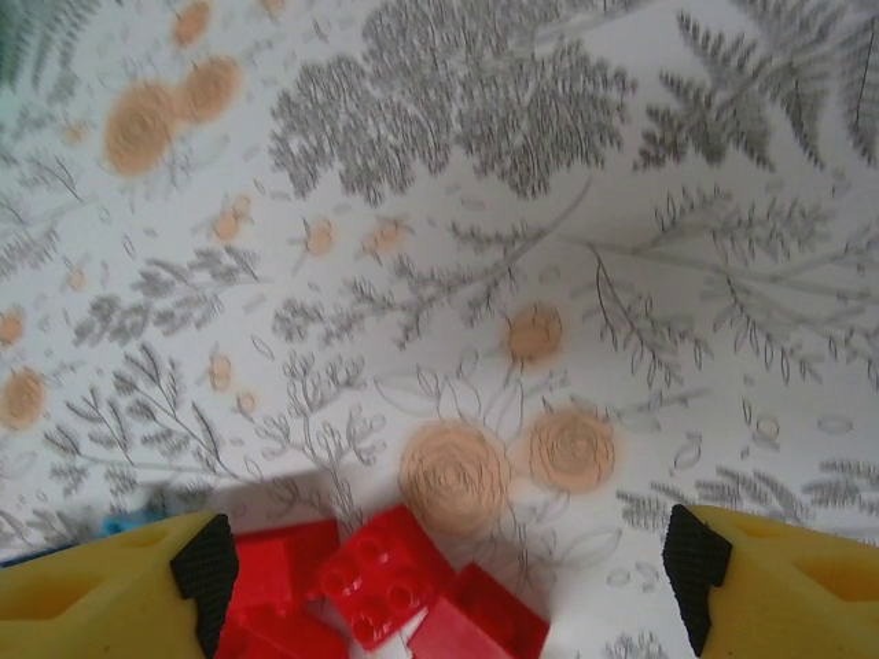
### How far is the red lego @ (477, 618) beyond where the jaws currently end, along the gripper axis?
2.9 cm

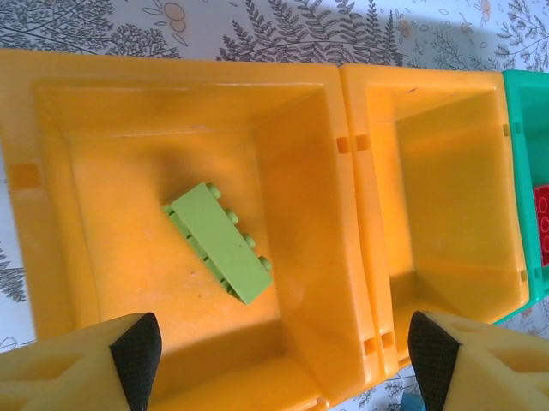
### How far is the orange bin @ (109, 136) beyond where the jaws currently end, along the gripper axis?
9.6 cm

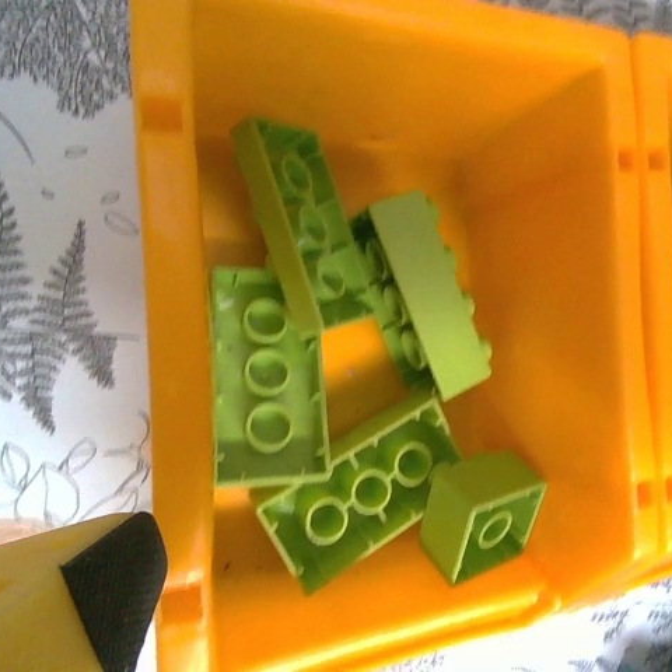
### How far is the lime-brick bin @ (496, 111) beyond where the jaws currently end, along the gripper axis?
11.1 cm

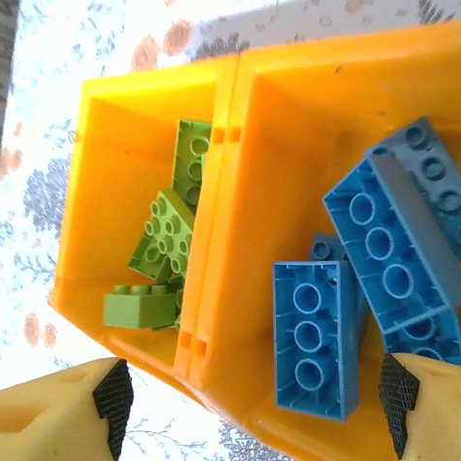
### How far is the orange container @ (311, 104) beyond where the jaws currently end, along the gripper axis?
10.8 cm

